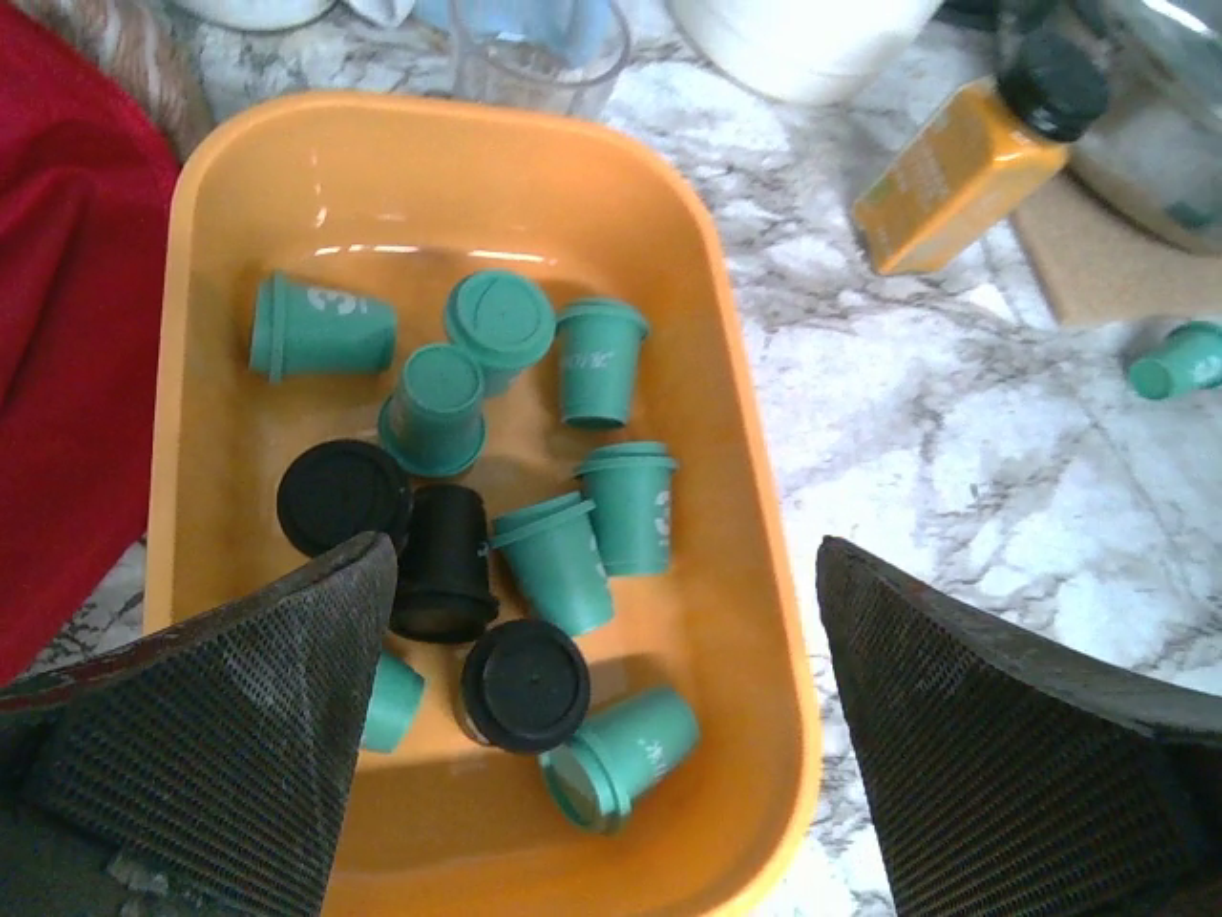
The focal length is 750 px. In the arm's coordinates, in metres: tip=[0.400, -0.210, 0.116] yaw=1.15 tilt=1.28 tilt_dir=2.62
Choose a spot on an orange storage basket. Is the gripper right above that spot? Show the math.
Orange storage basket: at (755, 476)
Where the gripper would land: (515, 612)
Error right in the picture ~ 0.065 m
Error up in the picture ~ 0.040 m
Picture right, in the arm's axes = (cos(yaw), sin(yaw)) = (cos(1.15), sin(1.15)) = (0.408, 0.913)
Picture up, in the arm's axes = (-sin(yaw), cos(yaw)) = (-0.913, 0.408)
Move = error right * picture right + error up * picture up = 0.065 * (0.408, 0.913) + 0.040 * (-0.913, 0.408) = (-0.010, 0.076) m
Goal = tip + move = (0.400, -0.210) + (-0.010, 0.076) = (0.390, -0.134) m
Distance to move = sqrt((-0.010)**2 + 0.076**2) = 0.077 m
Lined up (within 0.02 m)? 0.077 >= 0.02, so no
